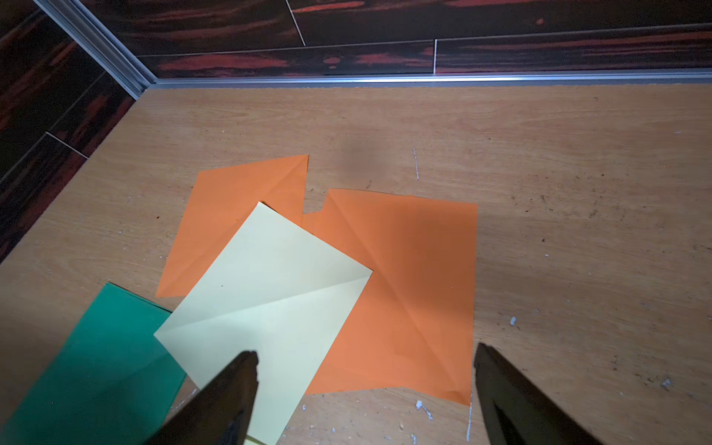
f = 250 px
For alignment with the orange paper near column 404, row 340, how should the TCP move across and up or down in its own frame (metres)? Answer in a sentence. The in-plane displacement from the gripper axis to the orange paper near column 404, row 340 amounts to 0.042 m to the right and 0.119 m down.
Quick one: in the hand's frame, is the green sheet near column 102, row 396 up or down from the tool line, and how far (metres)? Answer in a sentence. In the gripper's own frame, the vertical correction needed to align with the green sheet near column 102, row 396 is 0.197 m down.
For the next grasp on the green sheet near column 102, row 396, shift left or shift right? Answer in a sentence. The side of the gripper that the green sheet near column 102, row 396 is on is the left.
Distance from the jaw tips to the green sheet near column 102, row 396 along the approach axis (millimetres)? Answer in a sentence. Measured along the approach axis, the fingertips are short of the green sheet near column 102, row 396 by 101 mm.
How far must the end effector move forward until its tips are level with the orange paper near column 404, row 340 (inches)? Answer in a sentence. Projected onto the approach axis, the distance from the fingertips to the orange paper near column 404, row 340 comes to 4.2 in.
